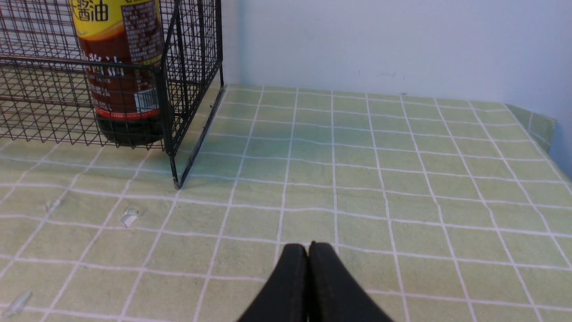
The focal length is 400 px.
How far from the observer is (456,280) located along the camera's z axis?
335 mm

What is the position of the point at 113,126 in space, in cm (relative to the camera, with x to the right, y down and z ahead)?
(-16.9, -3.9, 38.1)

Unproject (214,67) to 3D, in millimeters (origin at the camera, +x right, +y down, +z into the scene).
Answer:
(-106, -134, 538)

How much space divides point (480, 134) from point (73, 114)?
0.52 m

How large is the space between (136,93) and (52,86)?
278 mm

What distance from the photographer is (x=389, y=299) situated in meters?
0.32

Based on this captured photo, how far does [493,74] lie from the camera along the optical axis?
588 mm

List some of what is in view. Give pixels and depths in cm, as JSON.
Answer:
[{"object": "rack", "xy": [45, 90], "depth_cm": 55.5}]

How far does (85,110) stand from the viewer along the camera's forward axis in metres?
0.52

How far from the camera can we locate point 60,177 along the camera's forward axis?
414 millimetres

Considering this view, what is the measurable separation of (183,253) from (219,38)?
1.044ft

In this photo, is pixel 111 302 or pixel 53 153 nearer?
pixel 111 302

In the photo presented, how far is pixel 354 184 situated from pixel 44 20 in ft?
1.54

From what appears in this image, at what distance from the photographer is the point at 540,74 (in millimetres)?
583

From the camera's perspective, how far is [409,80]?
1.973ft

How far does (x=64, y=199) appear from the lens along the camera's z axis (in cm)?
38.9

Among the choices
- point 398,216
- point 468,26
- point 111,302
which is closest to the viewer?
point 111,302

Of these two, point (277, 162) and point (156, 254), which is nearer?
point (156, 254)
